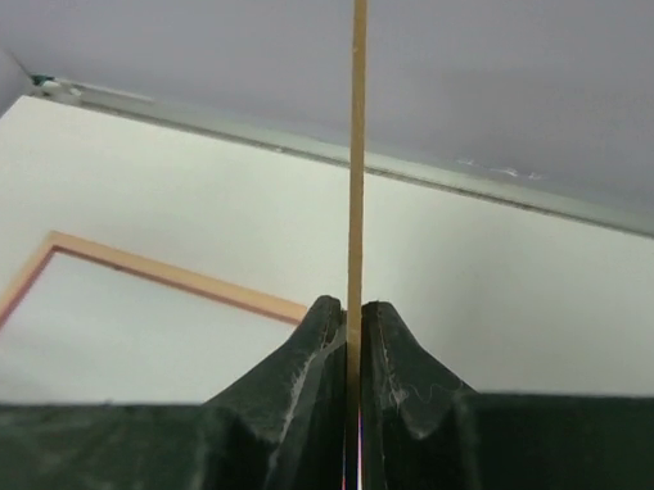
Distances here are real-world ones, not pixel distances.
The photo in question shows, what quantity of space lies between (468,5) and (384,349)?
42.5 centimetres

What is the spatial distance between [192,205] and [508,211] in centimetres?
35.0

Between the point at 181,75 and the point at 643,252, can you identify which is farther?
the point at 181,75

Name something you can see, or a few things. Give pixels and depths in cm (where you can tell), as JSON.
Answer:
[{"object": "backing board", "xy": [360, 127]}, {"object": "worktop", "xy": [595, 307], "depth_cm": 50.1}]

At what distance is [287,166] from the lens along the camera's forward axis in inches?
25.88

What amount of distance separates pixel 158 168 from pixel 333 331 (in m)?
0.611

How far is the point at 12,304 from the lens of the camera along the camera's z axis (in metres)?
0.604

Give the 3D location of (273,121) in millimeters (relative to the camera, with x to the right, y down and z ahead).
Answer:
(-65, -152, 689)

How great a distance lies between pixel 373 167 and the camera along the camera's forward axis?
63.8 cm

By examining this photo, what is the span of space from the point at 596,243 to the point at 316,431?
0.534m

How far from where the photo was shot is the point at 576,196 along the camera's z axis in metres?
0.570

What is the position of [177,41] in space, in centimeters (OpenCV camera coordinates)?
(-16.8, -23.1, 64.2)

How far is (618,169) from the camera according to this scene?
0.528m

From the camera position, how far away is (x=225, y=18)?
580 mm

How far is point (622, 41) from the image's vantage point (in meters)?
0.419

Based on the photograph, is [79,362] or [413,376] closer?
[413,376]

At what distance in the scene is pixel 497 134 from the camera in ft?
1.823
